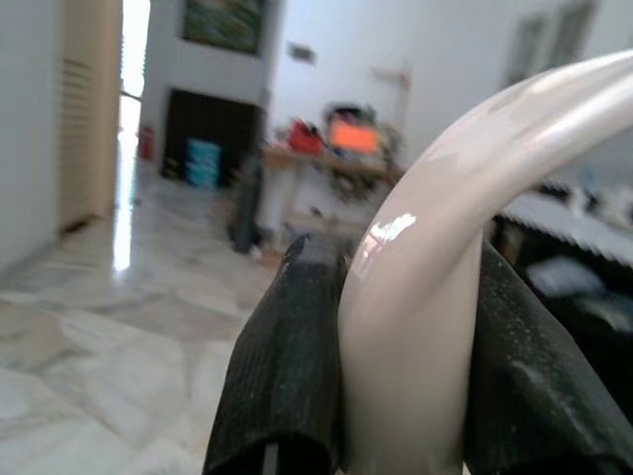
What depth would a depth sensor at the camera report for the spot at (323, 305), in mm?
66 millimetres, roughly.
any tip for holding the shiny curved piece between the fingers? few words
Grip firmly so it doesn't slip.
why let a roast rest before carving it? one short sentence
Resting helps the meat hold on to its juices when it's cut.
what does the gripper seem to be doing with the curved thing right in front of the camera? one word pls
Grasping
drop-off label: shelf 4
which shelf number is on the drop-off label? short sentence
The label says shelf 4.
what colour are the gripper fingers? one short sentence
The gripper fingers are black.
Depth comparison between the spot at (58, 455) and the curved cream plastic dustpan handle seen at (434, 288): which is farther?
That's the spot at (58, 455).
